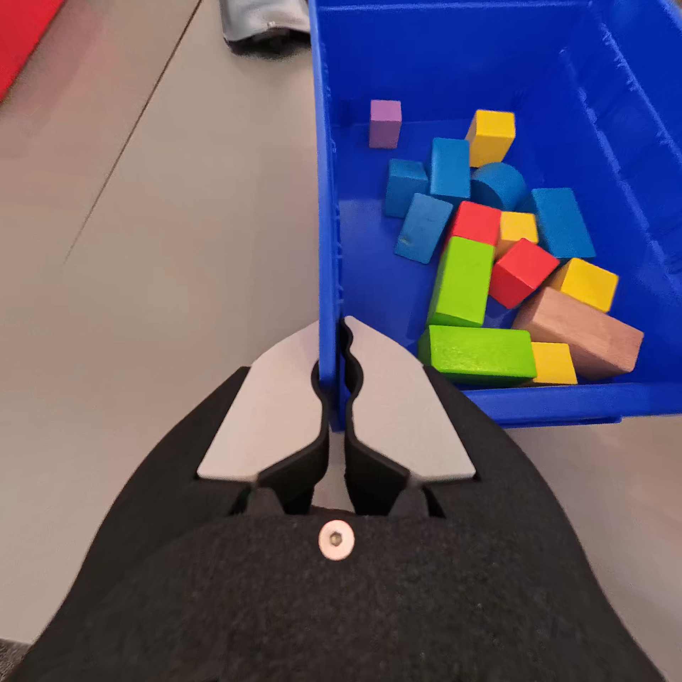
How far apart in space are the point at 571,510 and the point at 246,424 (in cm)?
24.4

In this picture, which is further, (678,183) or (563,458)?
(563,458)

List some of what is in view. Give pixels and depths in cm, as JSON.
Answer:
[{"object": "tan bar", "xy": [579, 332], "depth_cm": 17.0}, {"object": "grey table", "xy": [147, 258], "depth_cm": 24.8}, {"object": "blue plastic bin", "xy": [443, 55], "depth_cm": 23.1}, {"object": "grey pouch", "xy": [265, 22], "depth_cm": 31.2}, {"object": "purple cube", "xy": [385, 123], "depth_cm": 23.9}]

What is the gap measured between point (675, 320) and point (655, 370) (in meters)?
0.030

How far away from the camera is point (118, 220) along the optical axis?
259mm

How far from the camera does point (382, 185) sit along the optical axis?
24.9cm

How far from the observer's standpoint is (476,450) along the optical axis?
0.068m

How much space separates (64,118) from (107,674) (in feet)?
1.487

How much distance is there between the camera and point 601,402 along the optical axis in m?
0.136

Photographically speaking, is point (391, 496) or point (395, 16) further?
point (395, 16)

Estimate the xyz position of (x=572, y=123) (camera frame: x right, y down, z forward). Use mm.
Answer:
(175, -165, 217)

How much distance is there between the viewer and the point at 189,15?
0.349 m

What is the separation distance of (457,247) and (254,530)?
0.628ft

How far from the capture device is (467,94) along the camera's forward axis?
0.255 m

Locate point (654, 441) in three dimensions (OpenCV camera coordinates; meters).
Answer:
(0.235, 0.075, 0.215)

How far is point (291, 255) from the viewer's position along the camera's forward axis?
0.832 ft

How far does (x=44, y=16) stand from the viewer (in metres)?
0.358
